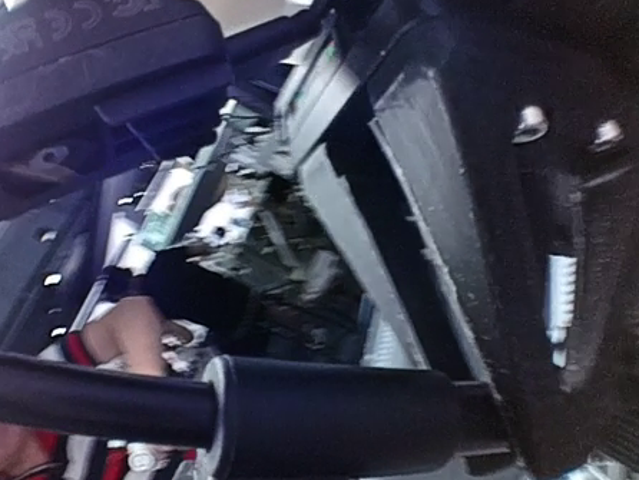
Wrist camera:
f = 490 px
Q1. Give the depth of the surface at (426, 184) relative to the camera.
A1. 79mm.

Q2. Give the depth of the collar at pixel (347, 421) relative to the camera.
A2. 69mm.

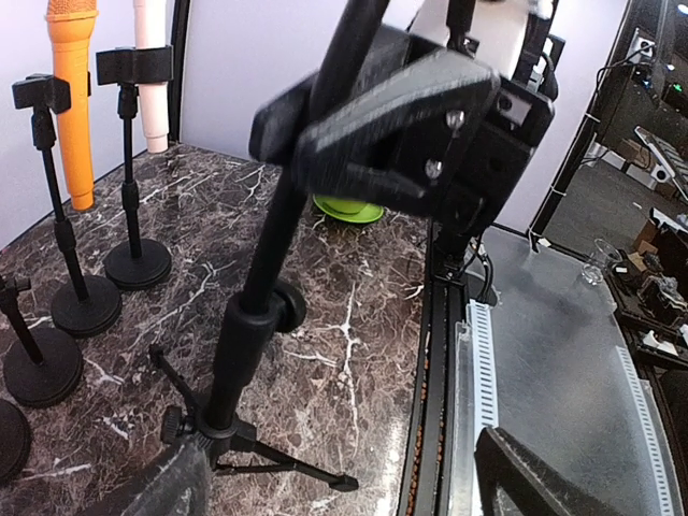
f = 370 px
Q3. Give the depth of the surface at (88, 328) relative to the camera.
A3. 397mm.

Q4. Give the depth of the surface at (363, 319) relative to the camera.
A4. 542mm.

